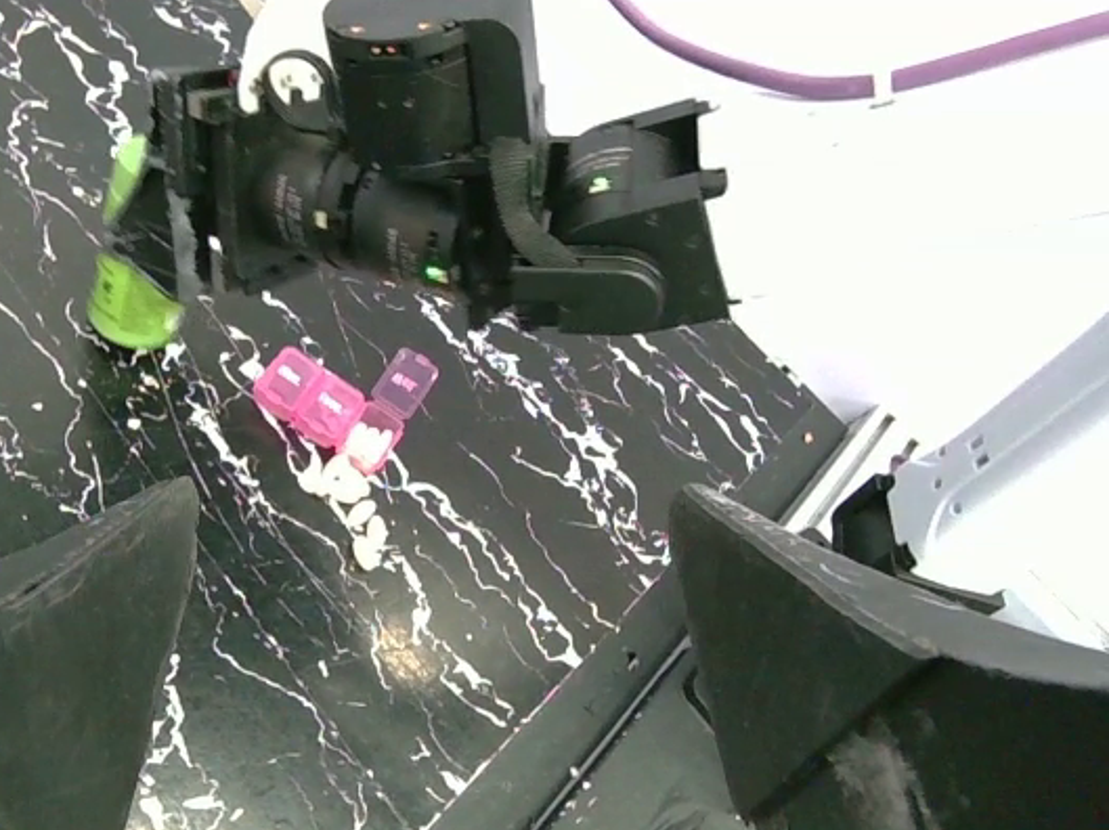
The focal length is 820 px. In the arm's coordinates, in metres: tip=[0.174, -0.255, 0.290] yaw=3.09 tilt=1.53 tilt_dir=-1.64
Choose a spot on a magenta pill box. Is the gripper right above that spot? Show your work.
Magenta pill box: at (292, 376)
Where the gripper would land: (174, 800)
Gap right in the image ≈ 0.019 m
Gap up in the image ≈ 0.223 m
Image right, in the arm's axes = (cos(yaw), sin(yaw)) = (cos(3.09), sin(3.09)) = (-0.999, 0.052)
Image up, in the arm's axes = (-sin(yaw), cos(yaw)) = (-0.052, -0.999)
Move = gap right * image right + gap up * image up = 0.019 * (-0.999, 0.052) + 0.223 * (-0.052, -0.999) = (-0.031, -0.222) m
Target = tip + move = (0.174, -0.255) + (-0.031, -0.222) = (0.143, -0.477) m
Distance to move = sqrt((-0.031)^2 + (-0.222)^2) = 0.224 m
Lined up (within 0.02 m)? 0.224 >= 0.02, so no
